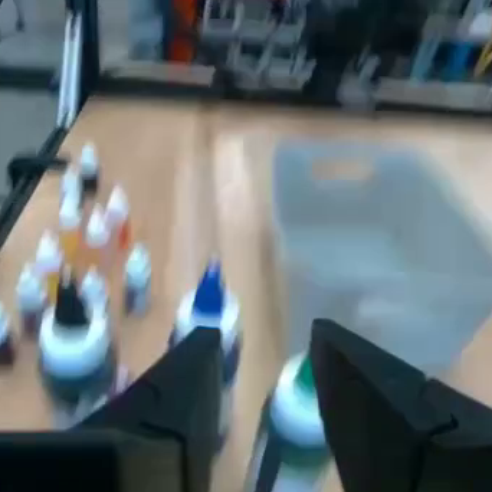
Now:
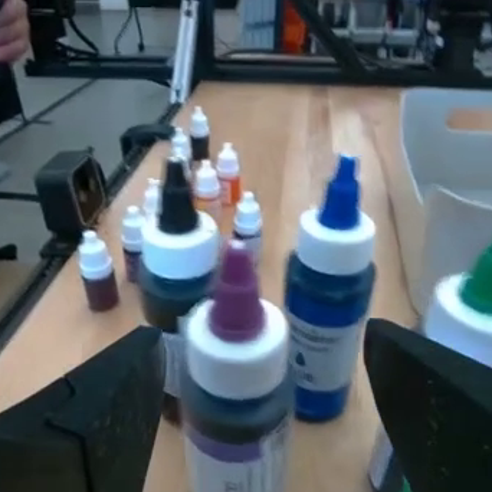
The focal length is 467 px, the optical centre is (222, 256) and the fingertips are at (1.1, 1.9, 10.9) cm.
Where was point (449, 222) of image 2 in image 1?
[302, 287]
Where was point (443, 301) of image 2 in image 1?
[281, 389]
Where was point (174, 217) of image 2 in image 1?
[65, 321]
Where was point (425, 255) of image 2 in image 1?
[288, 304]
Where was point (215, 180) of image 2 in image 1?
[105, 230]
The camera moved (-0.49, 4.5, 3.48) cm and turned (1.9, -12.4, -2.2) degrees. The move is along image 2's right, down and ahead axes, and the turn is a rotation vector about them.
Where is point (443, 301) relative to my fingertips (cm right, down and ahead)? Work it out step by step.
Same point in image 1: (281, 389)
Lens distortion: small
With the camera's turn undone = (281, 389) rotated by (-1.9, 12.4, 2.2) degrees = (384, 418)
Parallax in y = 418 − 301 = 117 px
Pixels from centre = 418 − 256 = 162 px
Depth = (focal length × move down − pixels from centre × move ahead) / parallax = (467 × 4.5 − 162 × 3.48) / 117 = (2101.5 − 563.76) / 117 = 1537.74 / 117 = 13.1 cm
Right of the camera = (x − centre x) × depth / focal length = (443 − 222) × 13.1 / 467 = 6.2 cm
Down from the camera = (y − centre y) × depth / focal length = (301 − 256) × 13.1 / 467 = 1.3 cm
Offset = (right, down, depth) − fingertips = (6.2, 1.3, 13.1) − (1.1, 1.9, 10.9) = (5.1, -0.6, 2.2) cm
Is that point where the fingertips would close? no
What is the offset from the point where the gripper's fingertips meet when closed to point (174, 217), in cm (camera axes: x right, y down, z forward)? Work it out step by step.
Same point in image 1: (65, 321)
Lens distortion: small
With the camera's turn undone = (65, 321) rotated by (-1.9, 12.4, 2.2) degrees = (168, 330)
Parallax in y = 330 − 217 = 113 px
Pixels from centre = 330 − 256 = 74 px
Depth = (focal length × move down − pixels from centre × move ahead) / parallax = (467 × 4.5 − 74 × 3.48) / 113 = (2101.5 − 257.52) / 113 = 1843.98 / 113 = 16.3 cm
Right of the camera = (x − centre x) × depth / focal length = (174 − 222) × 16.3 / 467 = -1.7 cm
Down from the camera = (y − centre y) × depth / focal length = (217 − 256) × 16.3 / 467 = -1.4 cm
Offset = (right, down, depth) − fingertips = (-1.7, -1.4, 16.3) − (1.1, 1.9, 10.9) = (-2.8, -3.3, 5.4) cm
Is that point where the fingertips would close? no
